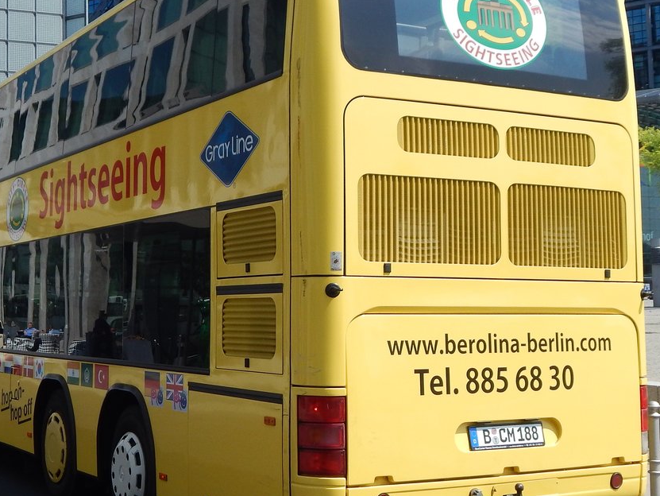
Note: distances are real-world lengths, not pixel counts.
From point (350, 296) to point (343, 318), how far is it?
129mm

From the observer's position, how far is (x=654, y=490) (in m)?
8.37

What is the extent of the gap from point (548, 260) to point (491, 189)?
0.61m

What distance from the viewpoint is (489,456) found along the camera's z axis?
257 inches

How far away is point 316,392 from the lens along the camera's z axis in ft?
19.9

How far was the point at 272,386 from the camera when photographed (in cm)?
634

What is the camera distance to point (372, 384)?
6.18m

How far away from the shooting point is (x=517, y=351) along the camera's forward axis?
6.71 m

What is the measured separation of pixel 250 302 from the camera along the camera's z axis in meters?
6.61

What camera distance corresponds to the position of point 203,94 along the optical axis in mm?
7342

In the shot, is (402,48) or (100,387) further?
(100,387)

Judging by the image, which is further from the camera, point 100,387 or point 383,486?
point 100,387

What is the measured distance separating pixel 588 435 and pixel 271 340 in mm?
2082

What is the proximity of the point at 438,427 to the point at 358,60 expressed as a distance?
2.12 metres

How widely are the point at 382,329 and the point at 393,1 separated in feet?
6.23

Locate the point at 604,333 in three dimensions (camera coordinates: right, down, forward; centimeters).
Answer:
(173, 54, 709)

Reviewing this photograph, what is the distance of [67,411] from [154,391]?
1.97 meters

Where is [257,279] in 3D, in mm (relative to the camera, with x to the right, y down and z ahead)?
(-425, 184, 6556)

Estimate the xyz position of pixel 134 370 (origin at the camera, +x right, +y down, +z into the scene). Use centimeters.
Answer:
(-143, 89, 815)

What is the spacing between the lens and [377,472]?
20.1 ft
